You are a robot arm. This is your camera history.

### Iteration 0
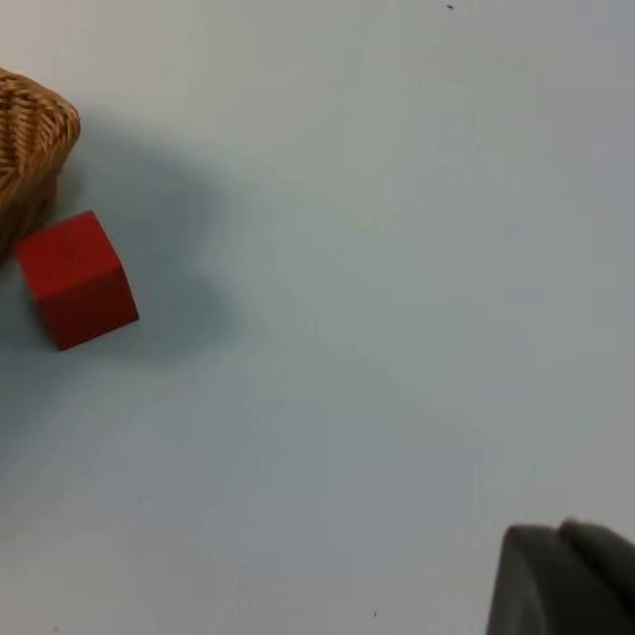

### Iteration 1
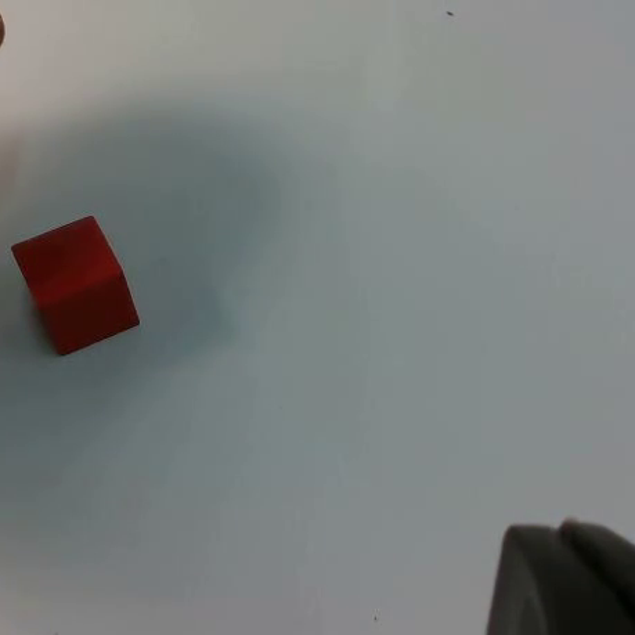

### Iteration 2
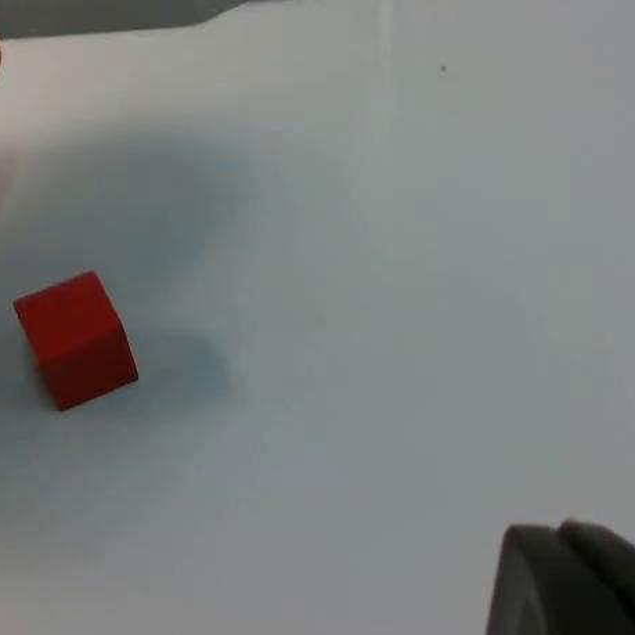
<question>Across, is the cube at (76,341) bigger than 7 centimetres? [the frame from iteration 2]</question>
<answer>No.</answer>
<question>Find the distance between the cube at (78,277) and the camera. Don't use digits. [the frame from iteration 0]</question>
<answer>Forty-five centimetres.</answer>
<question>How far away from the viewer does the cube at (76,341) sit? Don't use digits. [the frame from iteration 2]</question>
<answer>Forty-five centimetres.</answer>
